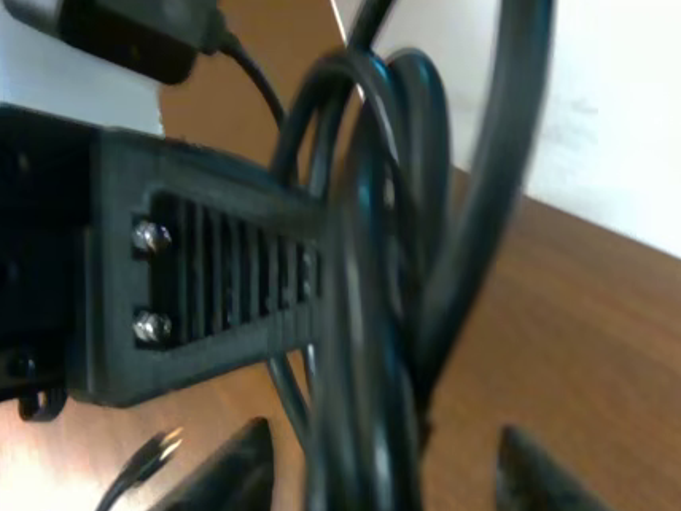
Compare the depth of the spot at pixel x=578, y=96 and the spot at pixel x=59, y=96; which is closer to the camera?
=> The spot at pixel x=59, y=96.
Compare the depth of the spot at pixel x=621, y=292 and the spot at pixel x=482, y=59; which is closer to the camera?
=> The spot at pixel x=621, y=292.
Compare the depth of the spot at pixel x=454, y=23 and the spot at pixel x=145, y=8; which is closer to the camera?
=> The spot at pixel x=145, y=8.
